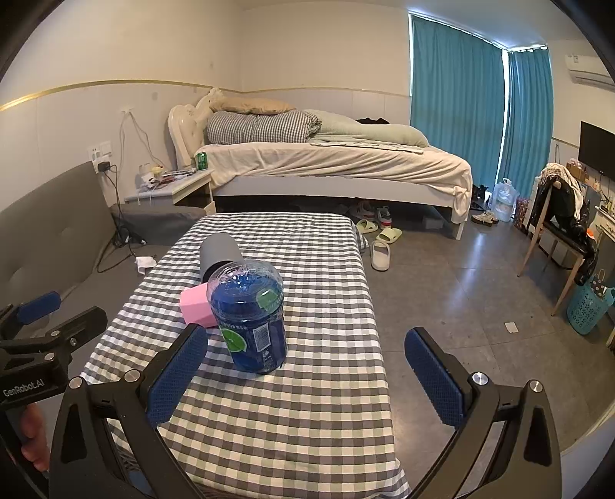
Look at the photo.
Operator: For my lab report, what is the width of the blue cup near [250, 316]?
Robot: 2.4 inches
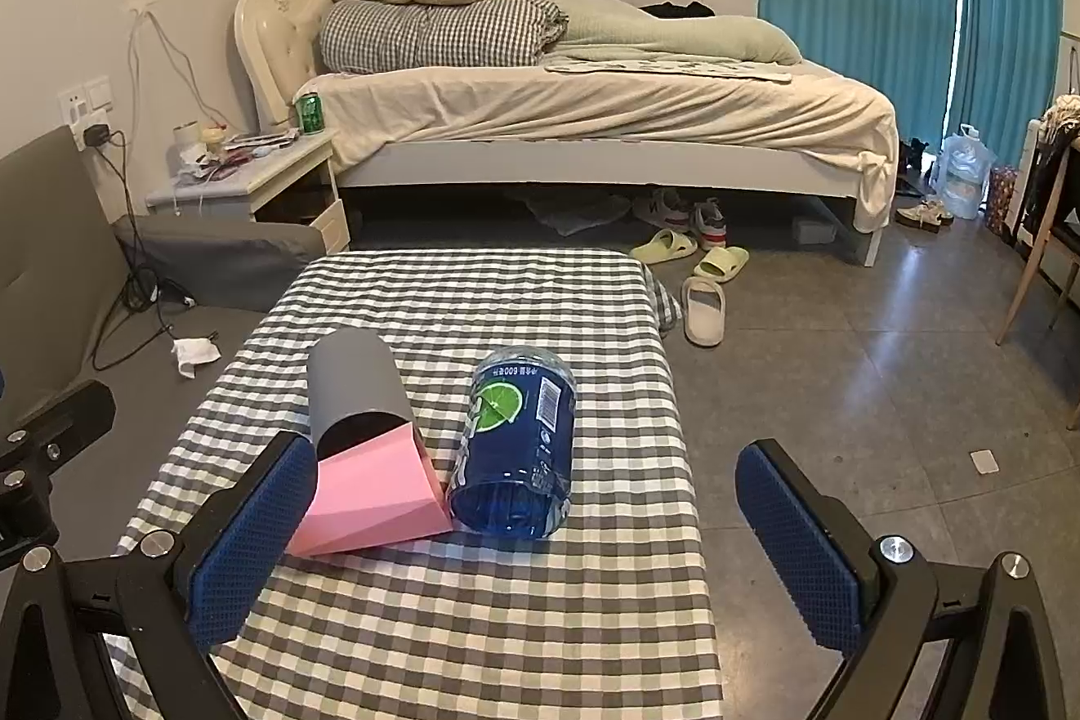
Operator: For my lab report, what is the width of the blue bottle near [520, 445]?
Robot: 2.4 inches
